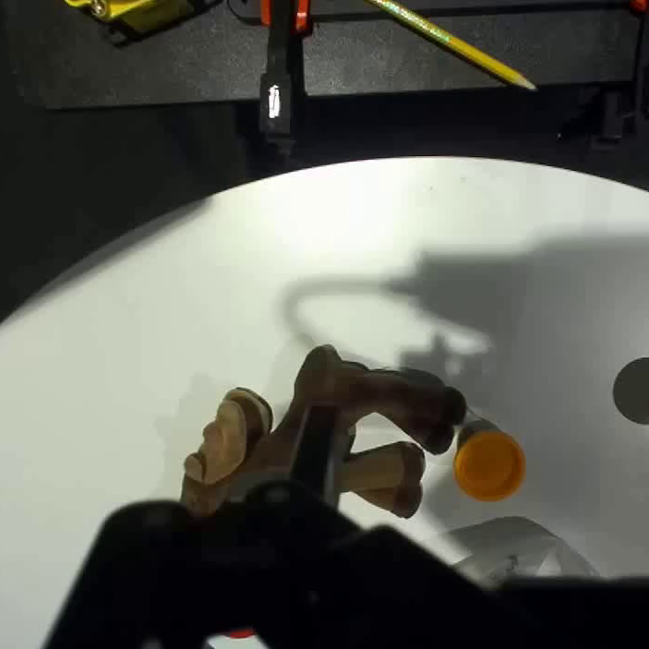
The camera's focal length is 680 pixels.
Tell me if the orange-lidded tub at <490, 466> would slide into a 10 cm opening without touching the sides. yep
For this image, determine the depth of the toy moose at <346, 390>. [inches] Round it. 19
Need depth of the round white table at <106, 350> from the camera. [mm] 521
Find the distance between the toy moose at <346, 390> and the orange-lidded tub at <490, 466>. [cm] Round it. 11
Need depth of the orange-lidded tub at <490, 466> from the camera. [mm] 472
